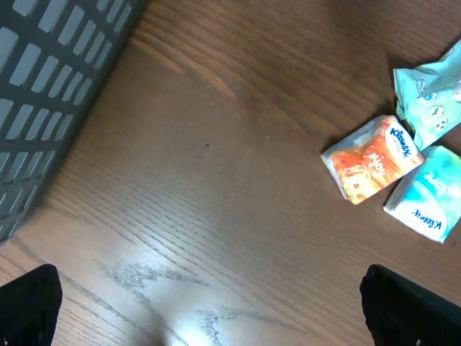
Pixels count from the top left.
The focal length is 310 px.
Grasp planning: width of the orange packet?
Around 73 millimeters

